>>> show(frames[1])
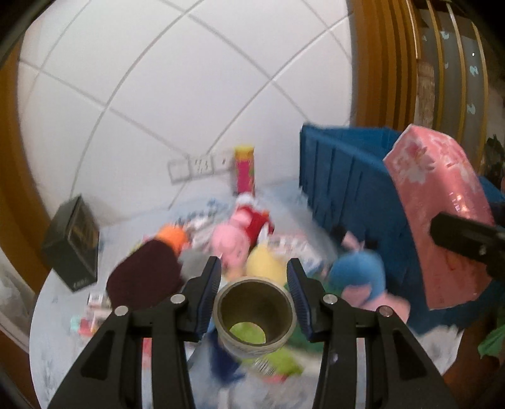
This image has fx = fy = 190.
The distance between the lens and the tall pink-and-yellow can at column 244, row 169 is 64 centimetres.
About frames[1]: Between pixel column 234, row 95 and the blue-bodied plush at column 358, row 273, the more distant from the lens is pixel column 234, row 95.
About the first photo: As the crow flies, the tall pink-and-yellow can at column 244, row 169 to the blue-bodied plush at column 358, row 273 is 48 centimetres.
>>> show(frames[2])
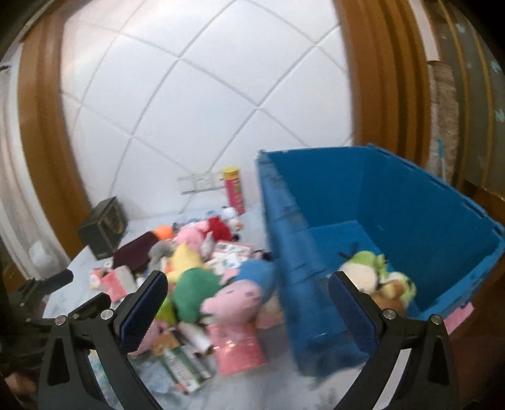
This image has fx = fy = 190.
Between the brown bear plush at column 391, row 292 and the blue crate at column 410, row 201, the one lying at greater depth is the blue crate.
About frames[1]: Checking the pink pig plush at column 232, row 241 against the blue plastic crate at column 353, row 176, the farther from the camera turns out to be the pink pig plush.
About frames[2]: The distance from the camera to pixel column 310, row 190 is 65 centimetres.
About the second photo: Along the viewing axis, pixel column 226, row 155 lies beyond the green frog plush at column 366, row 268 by 48 centimetres.
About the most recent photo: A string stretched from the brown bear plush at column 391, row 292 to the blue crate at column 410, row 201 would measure 30 centimetres.
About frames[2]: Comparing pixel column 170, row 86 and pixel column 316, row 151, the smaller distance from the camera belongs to pixel column 316, row 151.
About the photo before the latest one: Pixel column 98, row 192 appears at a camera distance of 58 centimetres.
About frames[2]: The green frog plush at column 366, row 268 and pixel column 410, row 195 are 24 centimetres apart.
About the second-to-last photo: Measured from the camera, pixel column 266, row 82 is 60 centimetres away.
